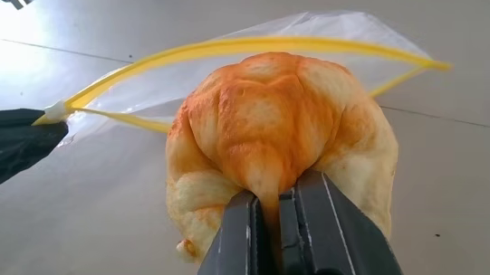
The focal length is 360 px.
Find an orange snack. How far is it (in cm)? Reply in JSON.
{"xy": [274, 138], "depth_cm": 8.8}
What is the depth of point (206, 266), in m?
0.069
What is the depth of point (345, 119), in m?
0.099
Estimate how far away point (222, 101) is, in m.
0.096
